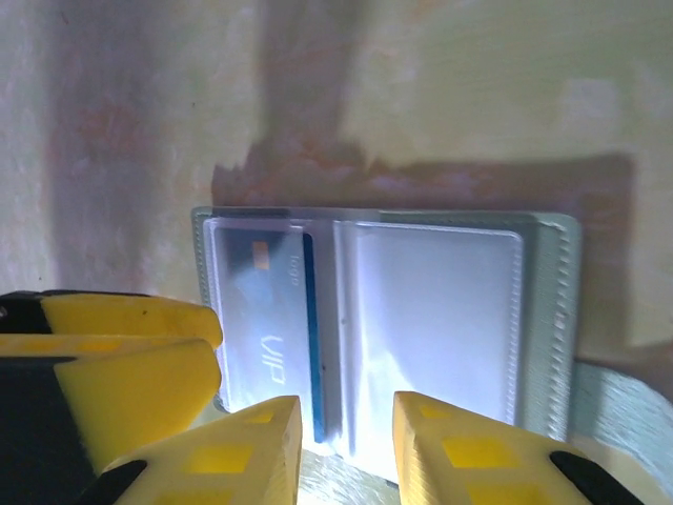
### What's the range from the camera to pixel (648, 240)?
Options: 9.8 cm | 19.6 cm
9.8 cm

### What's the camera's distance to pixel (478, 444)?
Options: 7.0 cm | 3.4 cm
7.0 cm

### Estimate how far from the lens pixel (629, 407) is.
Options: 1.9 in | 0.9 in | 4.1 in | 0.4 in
4.1 in

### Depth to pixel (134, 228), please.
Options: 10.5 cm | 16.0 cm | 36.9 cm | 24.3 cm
24.3 cm

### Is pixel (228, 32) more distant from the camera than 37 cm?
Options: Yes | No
No

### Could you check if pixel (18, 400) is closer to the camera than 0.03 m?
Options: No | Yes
No

